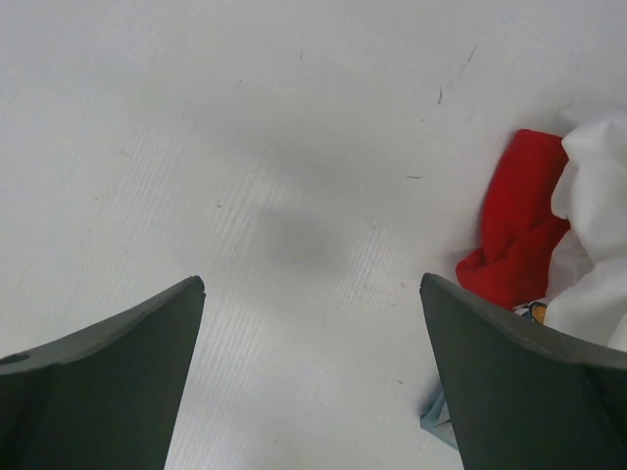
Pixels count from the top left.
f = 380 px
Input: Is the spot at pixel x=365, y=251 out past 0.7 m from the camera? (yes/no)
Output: no
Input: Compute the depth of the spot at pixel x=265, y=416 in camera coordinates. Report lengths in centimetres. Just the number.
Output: 32.5
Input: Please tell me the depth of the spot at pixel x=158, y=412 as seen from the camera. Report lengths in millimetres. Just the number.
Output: 108
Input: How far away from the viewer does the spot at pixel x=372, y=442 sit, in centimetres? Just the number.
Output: 33.2
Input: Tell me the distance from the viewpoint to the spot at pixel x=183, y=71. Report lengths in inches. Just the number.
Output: 11.8
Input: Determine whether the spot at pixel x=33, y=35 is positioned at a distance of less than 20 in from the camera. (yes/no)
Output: yes
